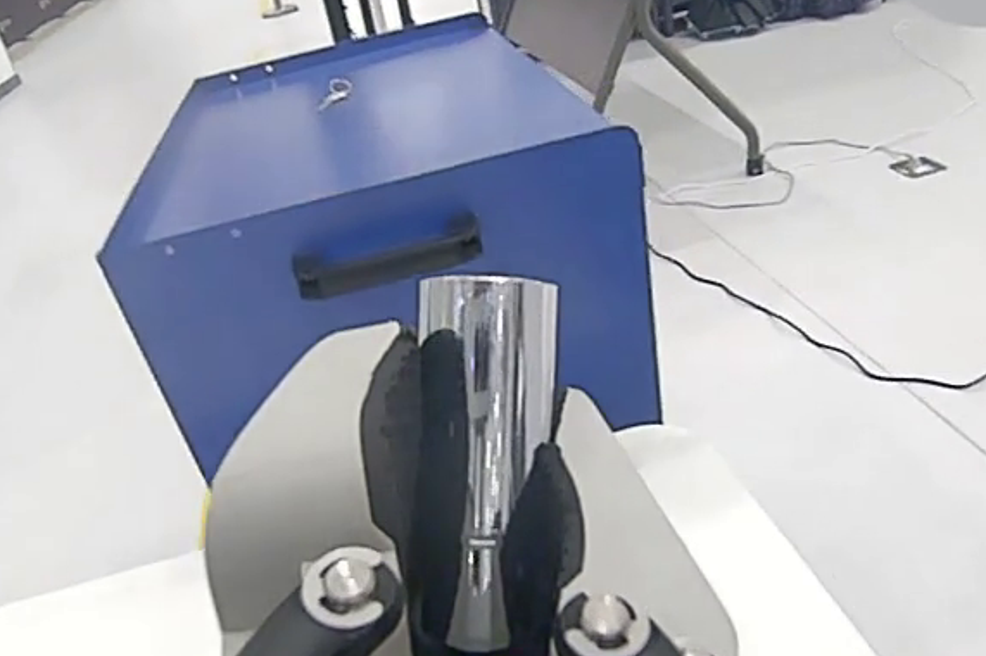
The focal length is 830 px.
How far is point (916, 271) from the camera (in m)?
1.92
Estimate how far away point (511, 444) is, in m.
0.12
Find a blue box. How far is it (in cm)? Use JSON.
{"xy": [296, 206], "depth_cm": 59.9}
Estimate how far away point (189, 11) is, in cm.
657.1
